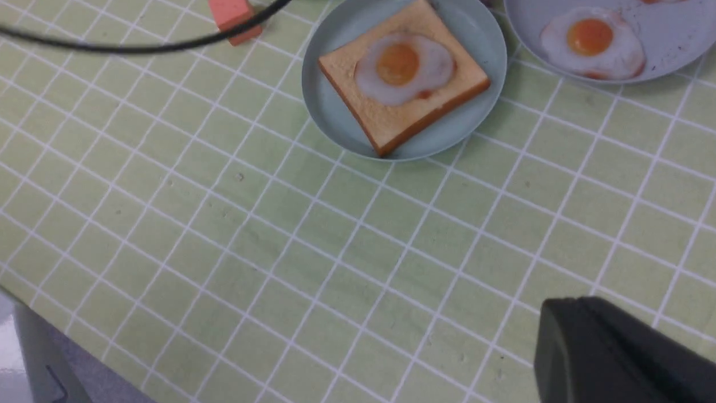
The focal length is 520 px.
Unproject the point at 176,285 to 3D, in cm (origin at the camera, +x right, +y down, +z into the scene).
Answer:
(-16.5, 7.6, 47.6)

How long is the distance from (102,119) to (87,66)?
74 mm

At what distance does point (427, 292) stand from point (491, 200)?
9.5cm

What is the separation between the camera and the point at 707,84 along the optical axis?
0.43 meters

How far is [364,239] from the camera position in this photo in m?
0.45

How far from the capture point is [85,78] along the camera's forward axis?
57.6 cm

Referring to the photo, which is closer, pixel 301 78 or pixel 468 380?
pixel 468 380

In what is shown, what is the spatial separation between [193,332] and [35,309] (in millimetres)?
167

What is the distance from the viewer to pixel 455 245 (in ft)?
1.42

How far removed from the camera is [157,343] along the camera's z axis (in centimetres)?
46.1

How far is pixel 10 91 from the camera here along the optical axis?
1.946 ft

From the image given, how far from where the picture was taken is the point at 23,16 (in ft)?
2.06

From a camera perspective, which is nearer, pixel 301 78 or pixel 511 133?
pixel 511 133

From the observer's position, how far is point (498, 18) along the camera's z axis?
0.49 m

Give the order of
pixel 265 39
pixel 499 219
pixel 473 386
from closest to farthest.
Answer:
1. pixel 473 386
2. pixel 499 219
3. pixel 265 39

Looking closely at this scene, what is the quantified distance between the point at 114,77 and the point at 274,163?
0.713ft

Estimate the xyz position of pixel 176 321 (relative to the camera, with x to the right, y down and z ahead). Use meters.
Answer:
(-0.161, 0.107, 0.464)

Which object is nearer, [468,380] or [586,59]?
[468,380]

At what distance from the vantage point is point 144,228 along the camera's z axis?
1.646ft

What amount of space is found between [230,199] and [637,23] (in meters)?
0.40

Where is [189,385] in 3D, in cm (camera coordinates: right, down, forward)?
(-14.3, 15.6, 44.3)

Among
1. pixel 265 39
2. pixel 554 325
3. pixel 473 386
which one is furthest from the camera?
pixel 265 39

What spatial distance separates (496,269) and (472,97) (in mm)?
153
